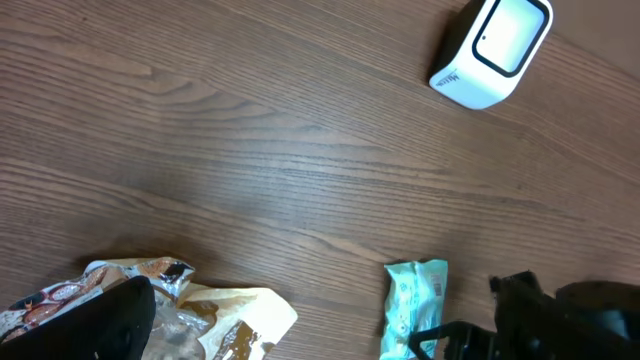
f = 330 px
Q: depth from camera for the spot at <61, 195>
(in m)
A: Roughly 0.305 meters from the viewpoint.
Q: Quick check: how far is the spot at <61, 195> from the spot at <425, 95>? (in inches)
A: 16.5 inches or so.
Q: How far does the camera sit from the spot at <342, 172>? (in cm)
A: I'd say 38.7 centimeters.
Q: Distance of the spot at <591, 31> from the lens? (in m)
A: Maybe 0.512 meters.
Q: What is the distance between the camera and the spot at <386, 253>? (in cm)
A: Roughly 40.3 centimeters.
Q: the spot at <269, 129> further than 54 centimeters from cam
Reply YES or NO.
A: NO
